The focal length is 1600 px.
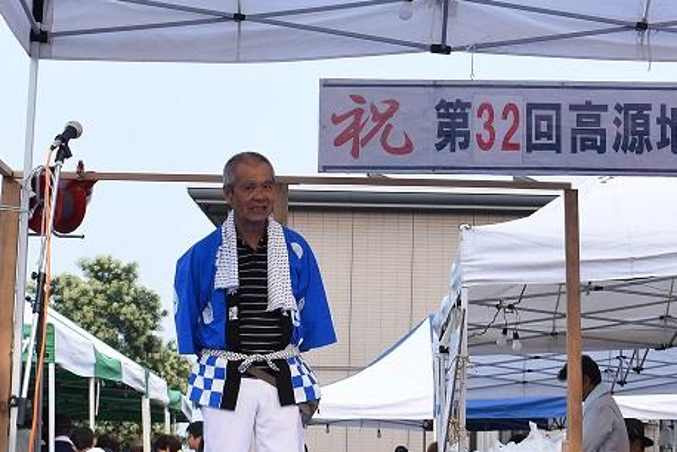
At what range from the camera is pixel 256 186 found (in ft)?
21.0

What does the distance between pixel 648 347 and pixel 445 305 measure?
5.53 m

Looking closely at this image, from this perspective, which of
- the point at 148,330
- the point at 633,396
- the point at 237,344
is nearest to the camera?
the point at 237,344

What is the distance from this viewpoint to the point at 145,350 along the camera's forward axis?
162ft

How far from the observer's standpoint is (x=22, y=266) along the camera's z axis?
821cm

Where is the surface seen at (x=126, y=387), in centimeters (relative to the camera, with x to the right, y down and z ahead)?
(-267, 204, 2052)

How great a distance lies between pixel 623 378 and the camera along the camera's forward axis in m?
21.9

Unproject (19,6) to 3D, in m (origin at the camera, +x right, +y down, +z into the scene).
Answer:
(-1.85, -1.28, 9.32)

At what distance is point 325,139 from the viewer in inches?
388

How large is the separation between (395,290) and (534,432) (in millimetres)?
23018

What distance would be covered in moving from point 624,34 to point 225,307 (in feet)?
14.7

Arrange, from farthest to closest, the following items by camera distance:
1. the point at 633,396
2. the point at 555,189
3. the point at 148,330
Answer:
the point at 148,330 > the point at 633,396 > the point at 555,189

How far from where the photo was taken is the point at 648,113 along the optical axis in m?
9.91

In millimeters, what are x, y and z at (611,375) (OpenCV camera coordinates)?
(3694, 2029, 21709)

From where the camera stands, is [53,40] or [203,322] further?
[53,40]

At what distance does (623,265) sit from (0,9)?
15.4ft

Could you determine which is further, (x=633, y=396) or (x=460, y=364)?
(x=633, y=396)

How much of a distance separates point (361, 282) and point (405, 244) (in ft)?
4.16

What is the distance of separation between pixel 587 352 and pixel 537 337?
2.65 m

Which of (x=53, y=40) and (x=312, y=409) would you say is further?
(x=53, y=40)

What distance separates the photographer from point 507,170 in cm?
983

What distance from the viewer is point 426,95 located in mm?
9939

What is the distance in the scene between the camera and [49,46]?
9.64 meters
